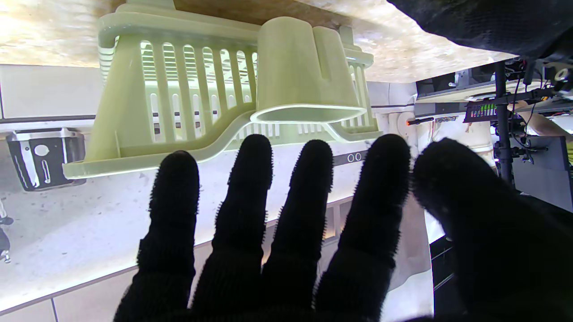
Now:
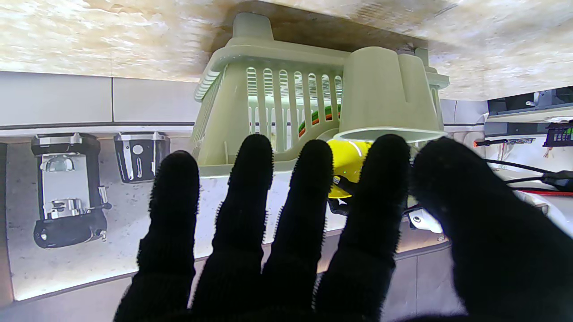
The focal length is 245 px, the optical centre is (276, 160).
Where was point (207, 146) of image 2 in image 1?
[95, 137]
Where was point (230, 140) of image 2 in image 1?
[126, 129]
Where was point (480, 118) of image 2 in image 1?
[410, 99]
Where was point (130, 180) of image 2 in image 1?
[36, 187]
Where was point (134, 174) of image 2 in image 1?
[40, 180]
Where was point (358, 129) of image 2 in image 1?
[274, 107]
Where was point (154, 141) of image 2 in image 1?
[62, 139]
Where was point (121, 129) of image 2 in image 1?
[16, 126]
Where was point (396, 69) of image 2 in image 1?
[311, 43]
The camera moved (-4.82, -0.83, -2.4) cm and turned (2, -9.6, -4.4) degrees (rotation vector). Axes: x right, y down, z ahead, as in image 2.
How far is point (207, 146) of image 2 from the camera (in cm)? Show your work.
Same point in image 1: (95, 137)
Lens distortion: small
With the camera's turn undone = (95, 137) rotated by (-2, 9.6, 4.4) degrees = (154, 136)
Parallax in x = 154 − 207 = -53 px
Pixels from centre = 154 − 276 = -122 px
Depth = (focal length × move right − pixels from centre × move ahead) ÷ parallax = (245 × (-4.82) − (-122) × (-2.4)) ÷ (-53) = (-1180.9 − 292.8) ÷ (-53) = -1473.7 ÷ (-53) = 27.8 cm
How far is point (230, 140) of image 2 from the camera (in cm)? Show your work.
Same point in image 1: (126, 129)
Lens distortion: small
With the camera's turn undone = (126, 129) rotated by (-2, 9.6, 4.4) degrees = (180, 131)
Parallax in x = 180 − 230 = -50 px
Pixels from centre = 180 − 276 = -96 px
Depth = (focal length × move right − pixels from centre × move ahead) ÷ parallax = (245 × (-4.82) − (-96) × (-2.4)) ÷ (-50) = (-1180.9 − 230.4) ÷ (-50) = -1411.3 ÷ (-50) = 28.2 cm
